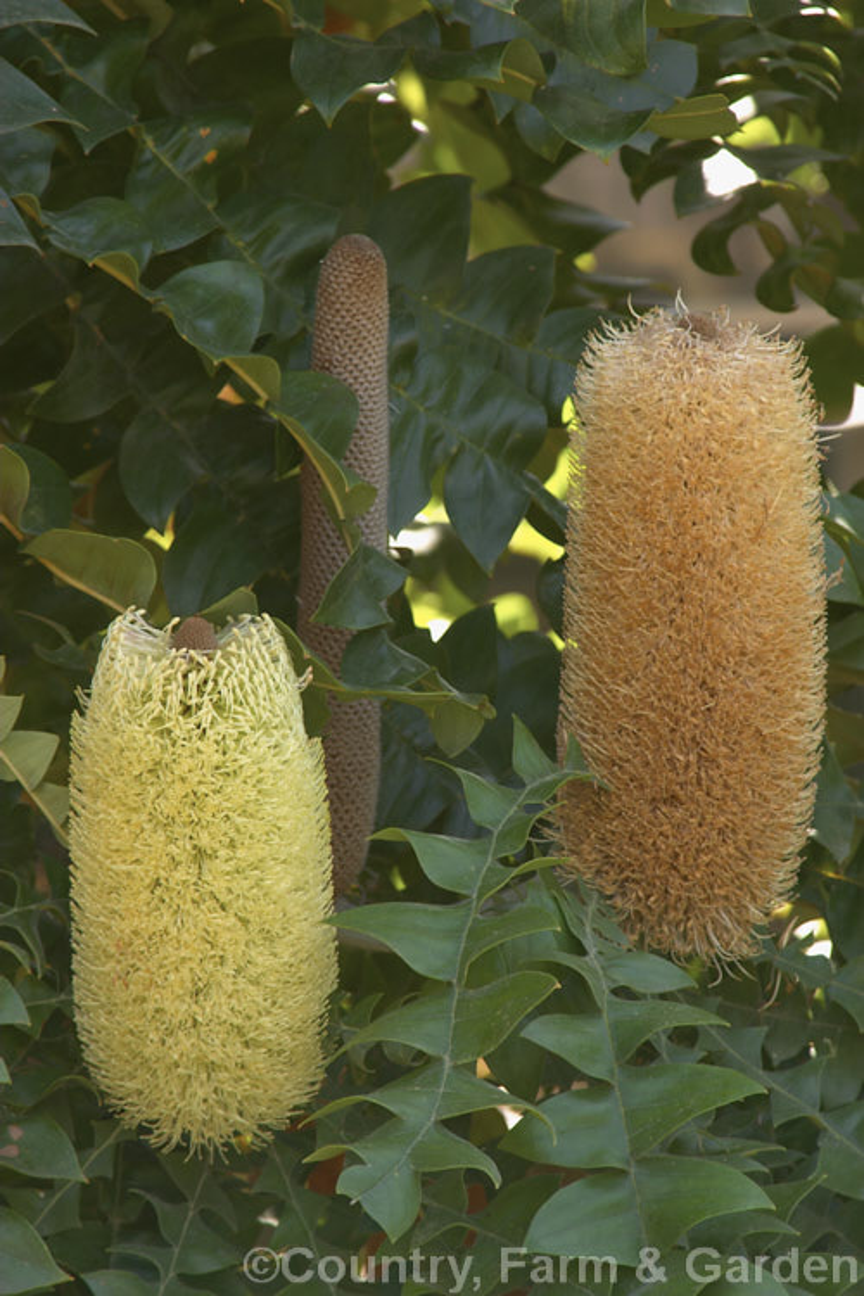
Which is the closer of the two, the green leaf at (640, 1208) or the brown spent flower cone at (325, 545)? -> green leaf
Which is the closer of the two, the point at (669, 581) or the point at (531, 401)? -> point at (669, 581)
Guess how far the point at (501, 835) is from the lens. Report lengths in centimeters. Leave out the unit. -> 73.4
Compute the depth of the point at (56, 64) in camera coordinates. Report lengths in centimeters. Leave out the unit. -> 80.3
How far is the brown spent flower cone at (325, 545) to the green leaf at (640, 1208) in centimeters? Leave out the unit. -> 28.9
